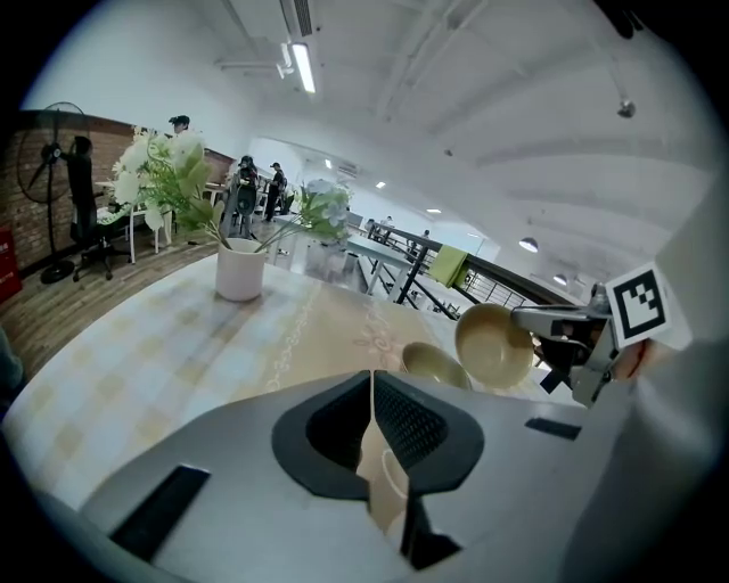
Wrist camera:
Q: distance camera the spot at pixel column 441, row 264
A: 1.18 meters
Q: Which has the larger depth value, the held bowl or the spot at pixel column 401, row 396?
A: the held bowl
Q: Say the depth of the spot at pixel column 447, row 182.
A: 3.10 meters
